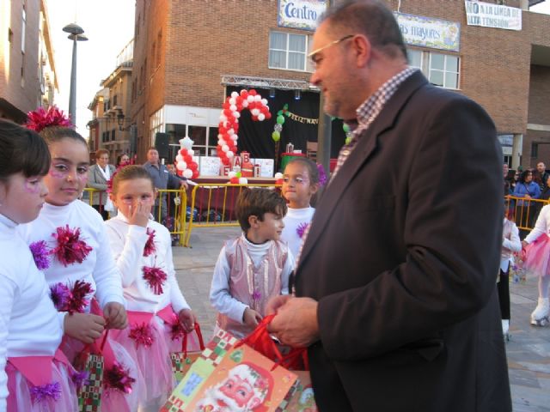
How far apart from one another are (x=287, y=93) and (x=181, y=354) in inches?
833

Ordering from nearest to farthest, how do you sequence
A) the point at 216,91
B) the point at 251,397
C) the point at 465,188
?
the point at 465,188, the point at 251,397, the point at 216,91

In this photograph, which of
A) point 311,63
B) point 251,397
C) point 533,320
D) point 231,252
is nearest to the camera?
point 251,397

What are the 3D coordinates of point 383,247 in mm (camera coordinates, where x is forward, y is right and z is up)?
(1604, 324, -124)

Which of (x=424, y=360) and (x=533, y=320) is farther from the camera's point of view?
(x=533, y=320)

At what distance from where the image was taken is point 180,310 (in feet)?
12.0

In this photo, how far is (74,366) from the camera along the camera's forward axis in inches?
107

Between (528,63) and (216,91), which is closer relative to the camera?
(216,91)

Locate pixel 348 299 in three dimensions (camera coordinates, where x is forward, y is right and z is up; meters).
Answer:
(1.57, 0.21, -0.27)

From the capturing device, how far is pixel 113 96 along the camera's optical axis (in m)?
52.7

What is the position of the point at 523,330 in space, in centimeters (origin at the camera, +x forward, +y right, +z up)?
(646, 299, -149)

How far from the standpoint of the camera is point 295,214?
464 cm

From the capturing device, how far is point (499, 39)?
90.1 feet

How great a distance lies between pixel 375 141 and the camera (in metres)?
1.66

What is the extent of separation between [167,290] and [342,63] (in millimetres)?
2320

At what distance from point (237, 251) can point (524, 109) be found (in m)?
28.8

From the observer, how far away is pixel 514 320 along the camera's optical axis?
22.5ft

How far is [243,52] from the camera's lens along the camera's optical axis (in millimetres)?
22734

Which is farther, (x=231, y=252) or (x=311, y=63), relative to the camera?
(x=231, y=252)

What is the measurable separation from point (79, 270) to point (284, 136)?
21250 millimetres

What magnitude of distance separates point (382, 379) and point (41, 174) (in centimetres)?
152

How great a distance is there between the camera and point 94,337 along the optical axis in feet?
8.36

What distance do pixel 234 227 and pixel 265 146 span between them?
9603 mm
